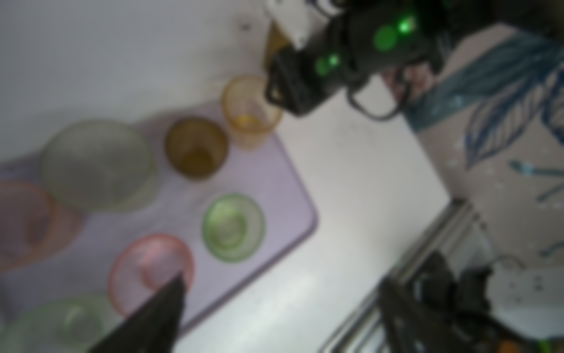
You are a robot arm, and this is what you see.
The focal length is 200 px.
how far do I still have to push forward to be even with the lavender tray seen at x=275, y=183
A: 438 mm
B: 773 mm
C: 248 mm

C

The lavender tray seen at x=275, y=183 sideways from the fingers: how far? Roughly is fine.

left 6 mm

